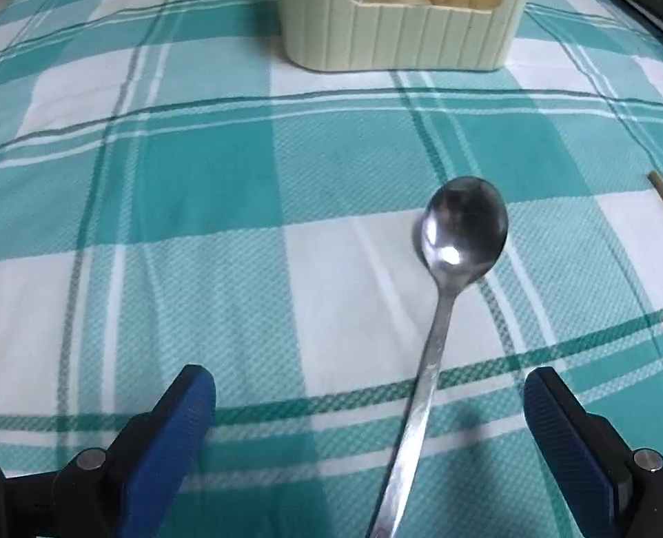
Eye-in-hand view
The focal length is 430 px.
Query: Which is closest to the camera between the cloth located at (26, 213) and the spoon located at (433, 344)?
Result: spoon
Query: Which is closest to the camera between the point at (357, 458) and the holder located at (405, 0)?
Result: point at (357, 458)
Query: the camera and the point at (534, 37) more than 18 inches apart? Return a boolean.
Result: False
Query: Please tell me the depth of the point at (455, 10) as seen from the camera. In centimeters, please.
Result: 21.7
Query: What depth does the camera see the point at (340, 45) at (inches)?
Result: 9.1
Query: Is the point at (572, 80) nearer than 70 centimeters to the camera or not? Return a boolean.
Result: True
